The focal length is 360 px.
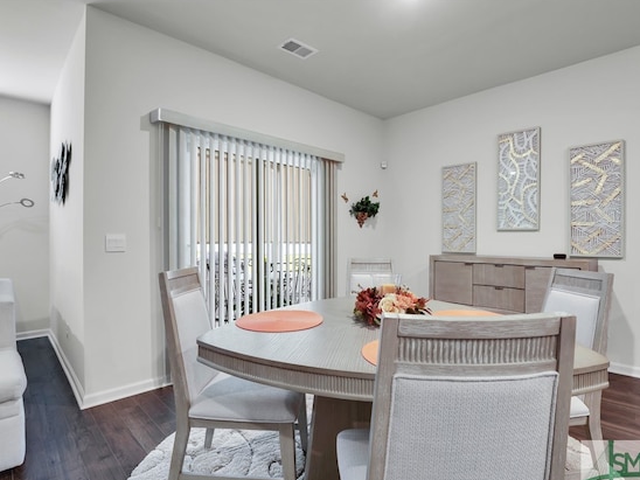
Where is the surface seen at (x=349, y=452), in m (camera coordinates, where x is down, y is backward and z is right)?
(0.65, -1.09, 0.09)

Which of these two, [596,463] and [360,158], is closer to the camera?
[596,463]

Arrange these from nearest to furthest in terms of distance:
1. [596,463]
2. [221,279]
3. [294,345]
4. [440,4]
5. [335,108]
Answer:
[294,345] < [596,463] < [440,4] < [221,279] < [335,108]

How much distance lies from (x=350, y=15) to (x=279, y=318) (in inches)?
85.4

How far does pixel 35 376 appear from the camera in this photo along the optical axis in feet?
9.69

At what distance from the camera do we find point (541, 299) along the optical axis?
10.0 feet

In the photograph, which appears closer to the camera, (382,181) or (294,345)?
(294,345)

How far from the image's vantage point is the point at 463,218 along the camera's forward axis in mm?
3919

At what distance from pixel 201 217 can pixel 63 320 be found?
1629mm

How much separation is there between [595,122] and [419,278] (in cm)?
230

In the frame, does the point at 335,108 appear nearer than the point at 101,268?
No

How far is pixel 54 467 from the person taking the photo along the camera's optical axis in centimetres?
176

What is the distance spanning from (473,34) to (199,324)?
2.85m

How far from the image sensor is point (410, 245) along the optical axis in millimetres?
4415

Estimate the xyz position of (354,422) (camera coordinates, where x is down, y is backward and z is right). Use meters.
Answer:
(0.76, -1.48, 0.14)

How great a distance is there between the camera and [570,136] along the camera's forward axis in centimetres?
322

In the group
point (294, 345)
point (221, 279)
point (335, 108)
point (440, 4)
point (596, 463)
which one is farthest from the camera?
point (335, 108)

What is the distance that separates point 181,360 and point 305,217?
2.56m

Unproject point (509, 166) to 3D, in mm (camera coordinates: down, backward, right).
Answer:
(-748, -3583, 1930)

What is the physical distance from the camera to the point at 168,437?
6.57ft

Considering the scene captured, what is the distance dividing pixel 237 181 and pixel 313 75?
1307 mm

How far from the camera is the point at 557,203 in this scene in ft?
10.8

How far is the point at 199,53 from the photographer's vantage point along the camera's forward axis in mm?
2993
